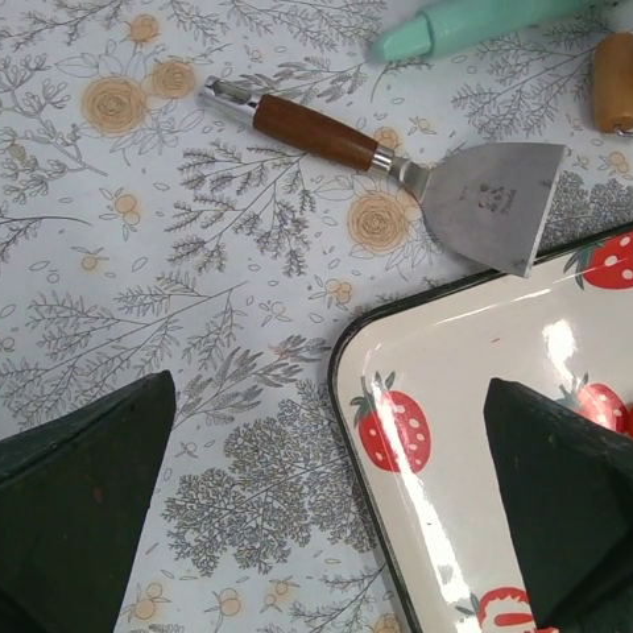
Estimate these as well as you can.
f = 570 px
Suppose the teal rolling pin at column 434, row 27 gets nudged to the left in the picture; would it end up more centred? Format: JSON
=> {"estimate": "yes"}
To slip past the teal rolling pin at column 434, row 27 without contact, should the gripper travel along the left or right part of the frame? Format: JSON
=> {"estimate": "left"}
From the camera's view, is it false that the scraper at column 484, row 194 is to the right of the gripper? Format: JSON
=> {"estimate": "no"}
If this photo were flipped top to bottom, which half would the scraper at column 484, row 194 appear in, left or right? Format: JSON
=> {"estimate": "right"}
